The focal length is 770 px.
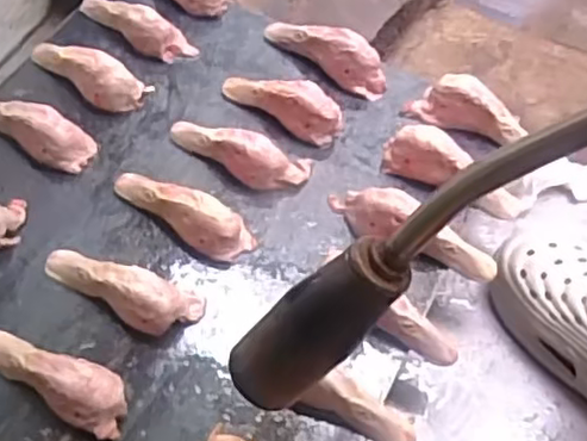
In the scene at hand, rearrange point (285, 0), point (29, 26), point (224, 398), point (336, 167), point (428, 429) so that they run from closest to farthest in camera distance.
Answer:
point (224, 398) → point (428, 429) → point (336, 167) → point (29, 26) → point (285, 0)

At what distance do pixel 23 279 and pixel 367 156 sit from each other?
1.133 ft

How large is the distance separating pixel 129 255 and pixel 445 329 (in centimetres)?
30.9

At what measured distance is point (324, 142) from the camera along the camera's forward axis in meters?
0.767

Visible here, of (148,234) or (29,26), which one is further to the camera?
(29,26)

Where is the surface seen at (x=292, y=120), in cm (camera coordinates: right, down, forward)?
(-0.2, -10.0, 76.8)

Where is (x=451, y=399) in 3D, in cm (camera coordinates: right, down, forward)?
(14.2, 16.1, 70.6)

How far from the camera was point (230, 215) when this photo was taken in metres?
0.676

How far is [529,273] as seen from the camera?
2.326 ft

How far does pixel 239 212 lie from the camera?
711 millimetres

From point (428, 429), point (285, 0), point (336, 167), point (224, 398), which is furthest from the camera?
point (285, 0)

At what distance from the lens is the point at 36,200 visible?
0.713 m

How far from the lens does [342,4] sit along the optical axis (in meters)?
1.035

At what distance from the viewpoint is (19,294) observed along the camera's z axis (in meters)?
0.655

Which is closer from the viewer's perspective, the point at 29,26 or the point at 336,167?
the point at 336,167

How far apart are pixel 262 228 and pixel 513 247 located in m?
0.233

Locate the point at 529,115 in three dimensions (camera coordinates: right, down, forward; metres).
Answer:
(0.319, -0.143, 1.062)

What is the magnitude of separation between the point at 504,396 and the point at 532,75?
554 mm

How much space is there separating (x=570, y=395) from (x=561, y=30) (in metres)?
1.202

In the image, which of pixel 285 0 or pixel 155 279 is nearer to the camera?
pixel 155 279

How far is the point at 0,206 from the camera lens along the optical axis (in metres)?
0.686

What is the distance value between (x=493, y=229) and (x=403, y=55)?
15.71 inches

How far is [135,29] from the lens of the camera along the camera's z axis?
79.7 cm
